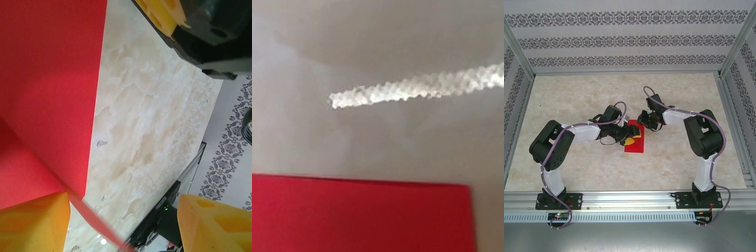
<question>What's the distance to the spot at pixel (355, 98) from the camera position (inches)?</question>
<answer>~3.4 inches.</answer>
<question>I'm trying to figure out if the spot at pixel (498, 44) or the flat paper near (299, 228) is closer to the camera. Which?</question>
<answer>The spot at pixel (498, 44).</answer>
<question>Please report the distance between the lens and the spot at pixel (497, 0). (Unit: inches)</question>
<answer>~2.8 inches.</answer>
